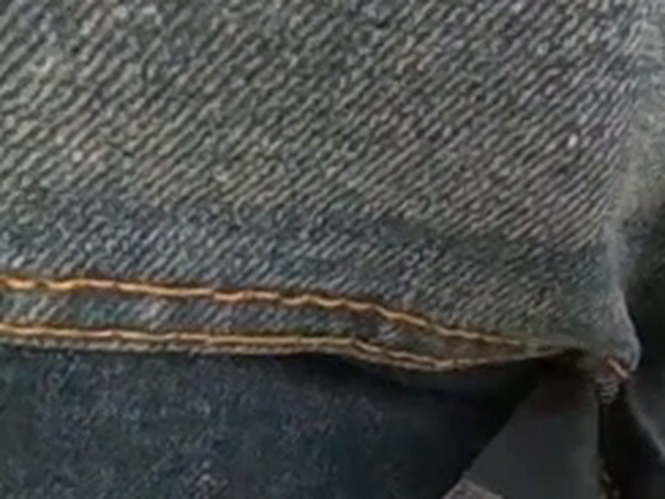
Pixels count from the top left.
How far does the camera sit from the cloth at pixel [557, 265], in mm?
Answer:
96 millimeters.
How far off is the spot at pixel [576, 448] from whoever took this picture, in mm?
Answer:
78 millimeters.
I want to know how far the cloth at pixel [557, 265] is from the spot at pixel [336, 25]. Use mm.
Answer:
35 millimeters.
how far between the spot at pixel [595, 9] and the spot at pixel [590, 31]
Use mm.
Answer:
2 millimeters.
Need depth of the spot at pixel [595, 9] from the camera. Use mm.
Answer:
85 millimeters.
